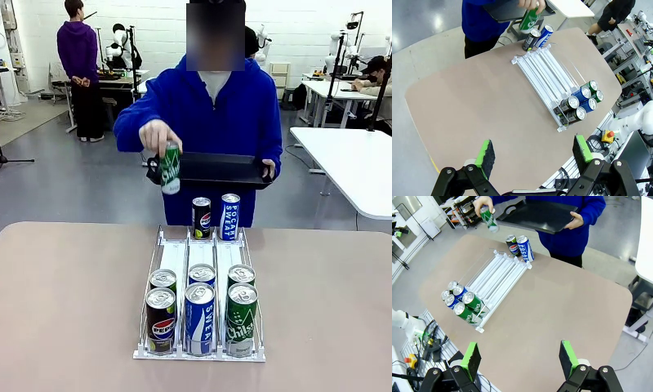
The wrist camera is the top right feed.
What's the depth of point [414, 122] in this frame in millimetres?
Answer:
approximately 425 millimetres
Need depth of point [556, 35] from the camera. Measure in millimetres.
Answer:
approximately 834 millimetres
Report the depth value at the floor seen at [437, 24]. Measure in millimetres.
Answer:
approximately 1548 millimetres
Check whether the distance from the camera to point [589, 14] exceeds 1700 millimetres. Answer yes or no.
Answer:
no
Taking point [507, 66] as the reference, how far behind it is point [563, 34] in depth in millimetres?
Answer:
approximately 238 millimetres
